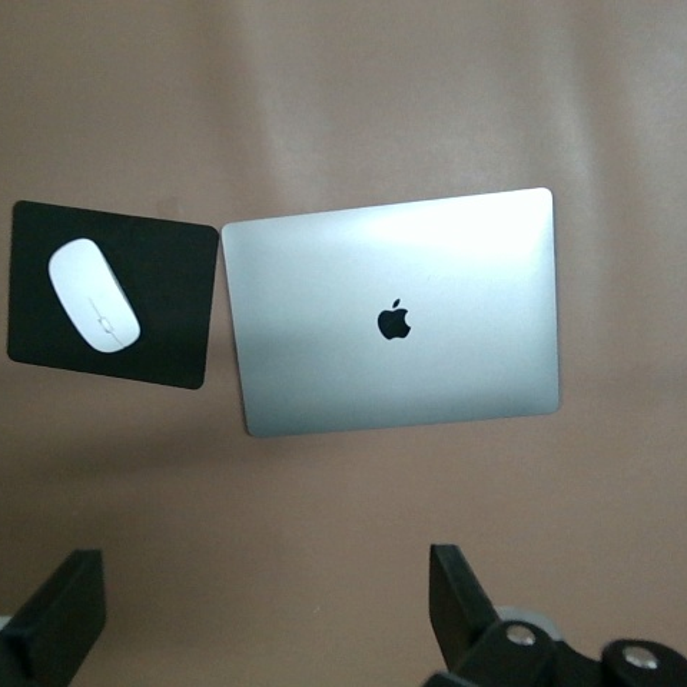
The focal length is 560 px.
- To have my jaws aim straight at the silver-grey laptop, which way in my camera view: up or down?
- up
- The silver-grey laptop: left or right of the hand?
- right
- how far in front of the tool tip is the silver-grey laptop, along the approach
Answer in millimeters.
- 365 mm
